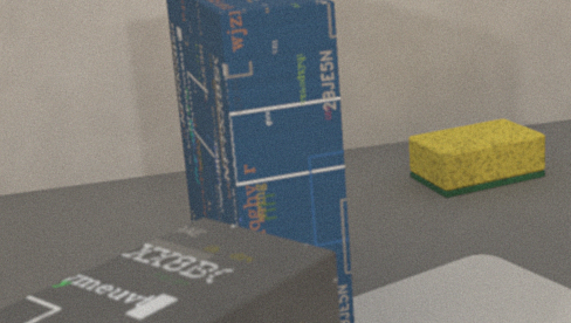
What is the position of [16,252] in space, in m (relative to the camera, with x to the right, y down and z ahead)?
(-0.207, 0.070, 0.735)

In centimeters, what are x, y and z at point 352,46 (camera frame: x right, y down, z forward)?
(6.4, -11.0, 89.4)

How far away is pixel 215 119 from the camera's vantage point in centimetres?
50.0

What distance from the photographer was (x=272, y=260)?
28.6 centimetres

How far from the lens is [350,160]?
0.89 metres

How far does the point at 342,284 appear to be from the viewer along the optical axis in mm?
506

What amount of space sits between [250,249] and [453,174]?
49.4 centimetres

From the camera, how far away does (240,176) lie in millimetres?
473

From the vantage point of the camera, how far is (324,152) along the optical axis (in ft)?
1.58

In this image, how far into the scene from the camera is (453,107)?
932 mm

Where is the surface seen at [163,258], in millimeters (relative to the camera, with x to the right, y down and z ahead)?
(-38, 30, 295)

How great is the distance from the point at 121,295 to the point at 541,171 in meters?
0.59

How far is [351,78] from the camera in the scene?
903 mm

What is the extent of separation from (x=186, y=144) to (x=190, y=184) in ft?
0.10

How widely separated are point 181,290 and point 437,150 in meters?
0.53

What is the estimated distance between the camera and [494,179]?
0.78 meters
